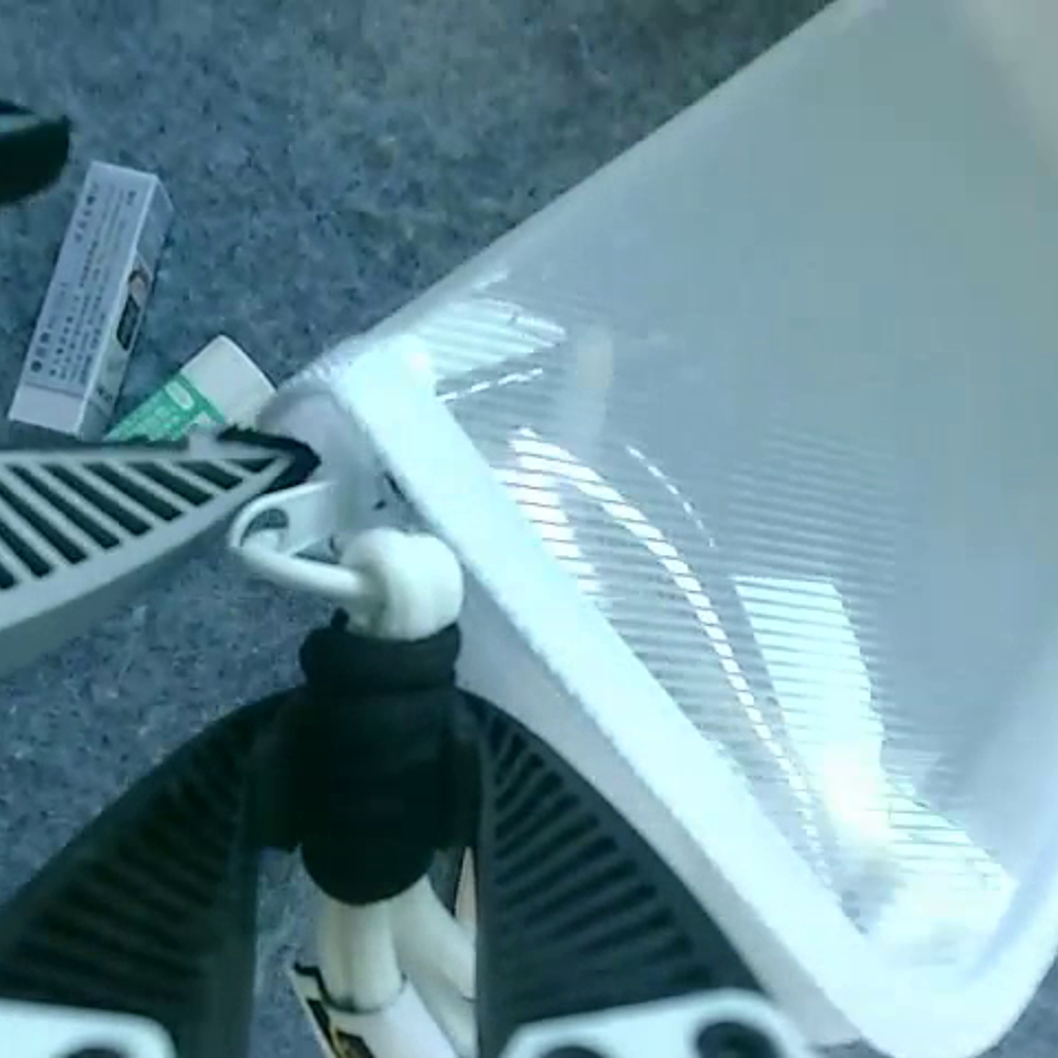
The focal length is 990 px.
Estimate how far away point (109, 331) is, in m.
0.214
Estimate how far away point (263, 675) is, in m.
0.213
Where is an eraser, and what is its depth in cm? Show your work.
Pixel: (93, 298)
Edge pixels: (55, 430), (136, 171)
Apparent size = sqrt((136 - 55)**2 + (430 - 171)**2) = 271 px
Real size ~ 6.1 cm
Depth = focal length * real size / apparent size = 990 * 6.1 / 271 = 22.3 cm
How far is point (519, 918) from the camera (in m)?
0.089
